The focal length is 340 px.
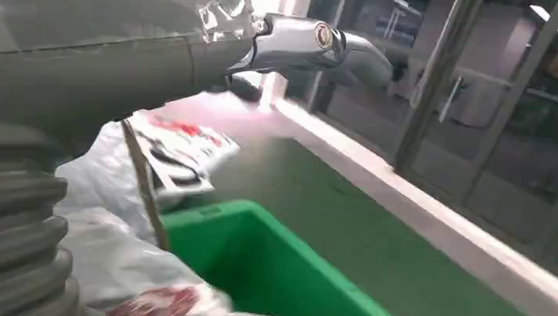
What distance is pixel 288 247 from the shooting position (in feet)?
0.991

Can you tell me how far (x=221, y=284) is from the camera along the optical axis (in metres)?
0.342

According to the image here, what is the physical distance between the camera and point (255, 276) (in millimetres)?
327

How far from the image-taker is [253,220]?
329mm

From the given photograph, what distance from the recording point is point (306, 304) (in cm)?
28.5

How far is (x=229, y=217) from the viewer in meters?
0.320

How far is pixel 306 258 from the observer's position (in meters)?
0.288
